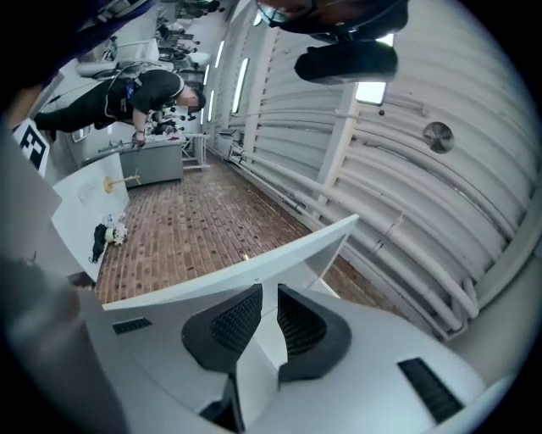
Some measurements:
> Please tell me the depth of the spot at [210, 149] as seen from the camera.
Around 3987 millimetres.
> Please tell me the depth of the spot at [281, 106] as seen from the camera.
Around 1641 millimetres.
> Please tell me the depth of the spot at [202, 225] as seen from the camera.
Around 1051 millimetres.
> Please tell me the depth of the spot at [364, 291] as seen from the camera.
Around 766 millimetres.
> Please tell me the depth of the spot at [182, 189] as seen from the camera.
Around 1509 millimetres.
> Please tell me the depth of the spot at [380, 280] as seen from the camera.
Around 777 millimetres.
